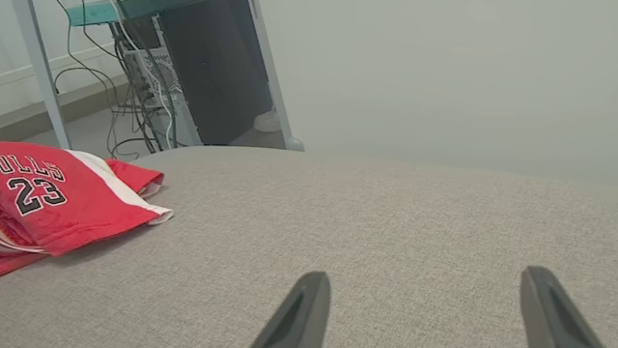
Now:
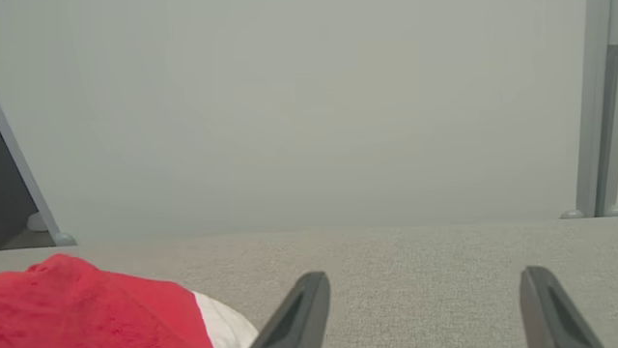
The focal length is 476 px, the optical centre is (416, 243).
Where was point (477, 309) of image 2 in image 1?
out of view
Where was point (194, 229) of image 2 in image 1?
[410, 153]
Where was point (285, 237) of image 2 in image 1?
[543, 183]
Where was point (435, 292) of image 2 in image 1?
out of view
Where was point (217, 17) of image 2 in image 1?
out of view
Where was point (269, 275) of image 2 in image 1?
[538, 226]
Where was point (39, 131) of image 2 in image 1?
[289, 37]
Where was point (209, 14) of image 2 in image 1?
out of view
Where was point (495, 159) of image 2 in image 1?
out of view
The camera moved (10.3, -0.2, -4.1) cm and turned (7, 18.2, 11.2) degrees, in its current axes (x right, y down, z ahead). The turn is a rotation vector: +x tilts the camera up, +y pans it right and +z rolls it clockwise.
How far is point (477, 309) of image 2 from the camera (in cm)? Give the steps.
Match in image 1: out of view, so can't triangulate
Estimated depth ~ 34.0 cm
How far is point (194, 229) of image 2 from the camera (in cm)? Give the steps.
Match in image 1: (410, 153)
Lens distortion: small
Without the rotation = (410, 153) rotated by (-7, -18.2, -11.2) degrees = (242, 227)
Shift in x = 242 - 194 = 48 px
Pixels from centre = 242 - 416 = -174 px
Depth = (focal length * move right - pixels from centre * move ahead) / shift = (476 * 10.3 - (-174) * (-4.1)) / 48 = (4902.8 - 713.4) / 48 = 4189.4 / 48 = 87.3 cm
